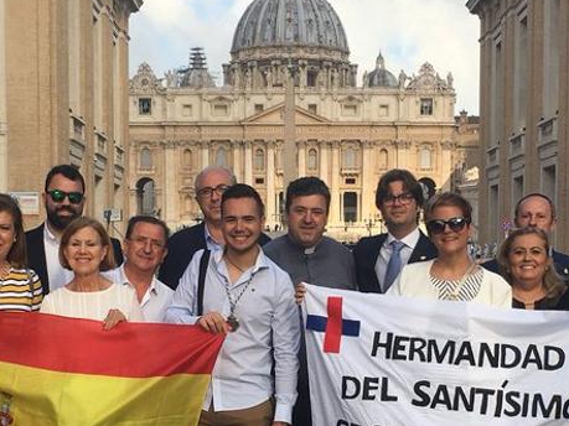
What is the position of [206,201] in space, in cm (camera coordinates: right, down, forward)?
(-47, -7, 749)

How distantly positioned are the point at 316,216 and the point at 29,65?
1573 inches

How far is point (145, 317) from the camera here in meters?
6.06

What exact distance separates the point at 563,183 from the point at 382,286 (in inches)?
1615

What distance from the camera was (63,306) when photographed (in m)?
5.86

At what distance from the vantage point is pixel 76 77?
5184cm

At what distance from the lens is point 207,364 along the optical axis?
229 inches

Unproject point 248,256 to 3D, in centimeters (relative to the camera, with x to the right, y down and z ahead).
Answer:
(-17, 22, 601)

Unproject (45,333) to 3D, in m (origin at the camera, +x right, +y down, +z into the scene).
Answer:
(-1.10, 0.56, 5.72)

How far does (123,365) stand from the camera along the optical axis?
5.74 metres

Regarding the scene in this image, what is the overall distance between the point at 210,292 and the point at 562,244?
139 ft

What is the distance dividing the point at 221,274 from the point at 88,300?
2.14ft

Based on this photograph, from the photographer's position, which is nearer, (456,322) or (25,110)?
(456,322)

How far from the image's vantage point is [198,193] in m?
7.66

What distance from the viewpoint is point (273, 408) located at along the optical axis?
601 centimetres

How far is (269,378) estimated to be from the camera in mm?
5992

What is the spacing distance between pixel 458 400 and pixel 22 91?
40858 millimetres

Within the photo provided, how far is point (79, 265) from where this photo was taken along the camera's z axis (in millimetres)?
5852

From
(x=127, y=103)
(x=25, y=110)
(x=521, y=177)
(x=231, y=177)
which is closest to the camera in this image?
(x=231, y=177)

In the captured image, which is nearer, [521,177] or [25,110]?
[25,110]

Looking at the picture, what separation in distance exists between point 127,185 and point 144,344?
216 ft

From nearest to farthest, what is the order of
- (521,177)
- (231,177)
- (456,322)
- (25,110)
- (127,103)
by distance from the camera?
(456,322) < (231,177) < (25,110) < (521,177) < (127,103)

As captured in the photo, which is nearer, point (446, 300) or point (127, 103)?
point (446, 300)
